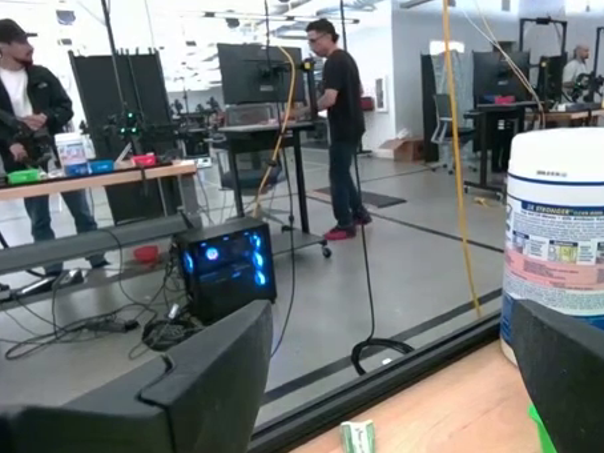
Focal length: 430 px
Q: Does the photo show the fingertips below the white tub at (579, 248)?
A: Yes.
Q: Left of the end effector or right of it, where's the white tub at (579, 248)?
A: Right.
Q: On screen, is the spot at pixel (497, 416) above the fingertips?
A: No.
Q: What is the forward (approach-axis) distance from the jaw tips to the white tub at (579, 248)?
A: About 20.0cm.
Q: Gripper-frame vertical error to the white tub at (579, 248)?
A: 6.0cm down.
